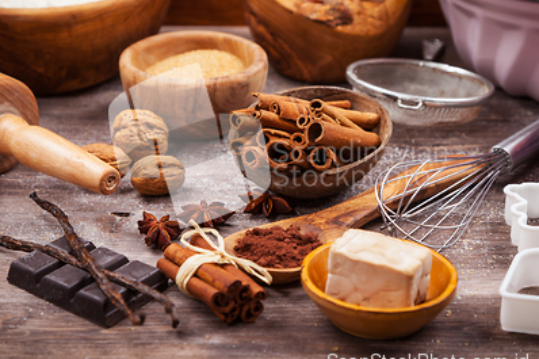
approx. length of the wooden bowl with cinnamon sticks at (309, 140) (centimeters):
12.3
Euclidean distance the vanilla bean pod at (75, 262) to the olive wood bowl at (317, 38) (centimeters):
36.0
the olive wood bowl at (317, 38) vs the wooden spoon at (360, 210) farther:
olive wood bowl
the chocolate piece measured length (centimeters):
10.4
